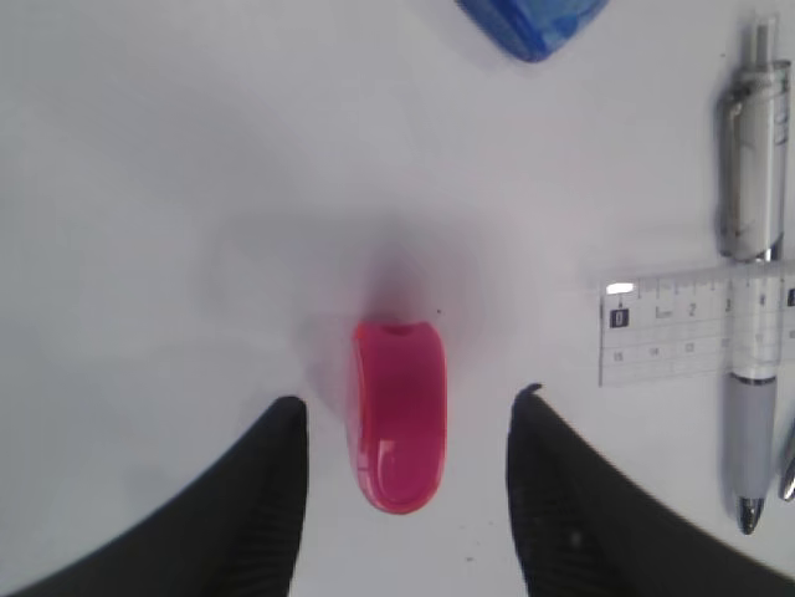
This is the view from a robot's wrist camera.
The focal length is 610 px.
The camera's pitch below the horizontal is 70°.
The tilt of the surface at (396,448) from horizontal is 12°.
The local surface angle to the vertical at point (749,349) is 70°.
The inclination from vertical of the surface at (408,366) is 35°.
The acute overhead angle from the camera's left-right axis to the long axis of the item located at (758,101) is 83°.
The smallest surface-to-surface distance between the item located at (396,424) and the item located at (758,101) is 83 millimetres.
